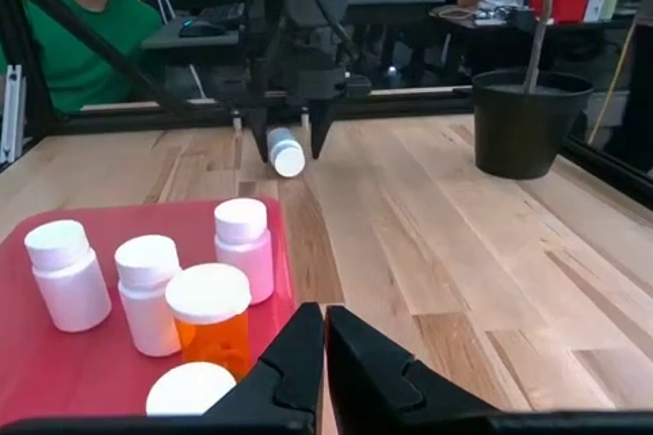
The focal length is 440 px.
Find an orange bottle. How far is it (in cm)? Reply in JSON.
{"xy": [207, 296], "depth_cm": 23.3}
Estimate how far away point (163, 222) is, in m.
0.326
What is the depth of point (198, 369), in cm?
18.6
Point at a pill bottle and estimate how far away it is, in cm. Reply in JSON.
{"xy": [67, 271], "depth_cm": 28.4}
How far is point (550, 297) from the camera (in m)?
0.327
